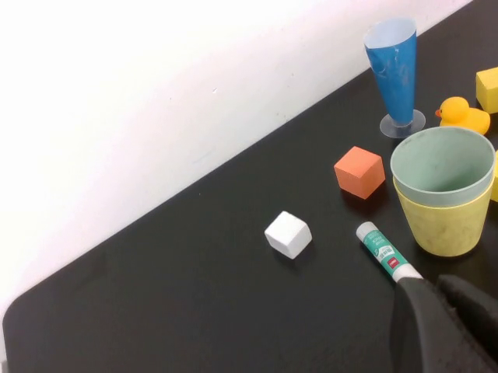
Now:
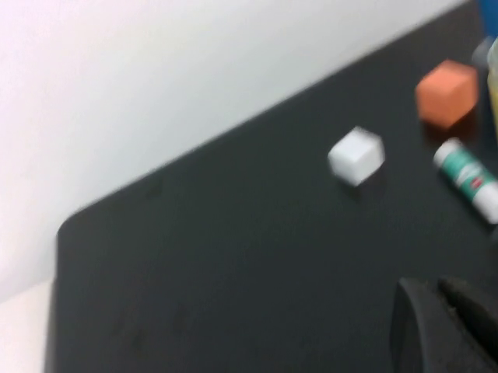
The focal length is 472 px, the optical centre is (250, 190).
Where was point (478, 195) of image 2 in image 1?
[396, 273]
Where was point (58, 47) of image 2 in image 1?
out of view
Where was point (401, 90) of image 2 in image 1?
[322, 159]
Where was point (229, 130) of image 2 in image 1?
[166, 200]
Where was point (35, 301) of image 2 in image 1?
out of view
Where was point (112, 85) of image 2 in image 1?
[47, 176]
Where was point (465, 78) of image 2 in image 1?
[374, 161]
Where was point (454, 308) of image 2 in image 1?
on the gripper
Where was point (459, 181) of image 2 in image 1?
[379, 258]
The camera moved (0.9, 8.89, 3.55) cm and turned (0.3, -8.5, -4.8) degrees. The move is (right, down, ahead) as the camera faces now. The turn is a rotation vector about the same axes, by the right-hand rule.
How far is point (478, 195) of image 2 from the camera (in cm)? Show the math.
In image 1: (396, 273)
Lens distortion: small
Without the rotation = (396, 273) rotated by (-0.3, 8.5, 4.8) degrees = (469, 296)
Parallax in y = 296 − 195 = 101 px
Pixels from centre = 296 − 190 = 106 px
Depth = (focal length × move down − pixels from centre × move ahead) ÷ parallax = (472 × 8.89 − 106 × 3.55) ÷ 101 = (4196.08 − 376.3) ÷ 101 = 3819.78 ÷ 101 = 37.8 cm
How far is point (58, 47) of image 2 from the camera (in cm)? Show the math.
In image 1: out of view, so can't triangulate
Estimated depth ≈ 49.1 cm
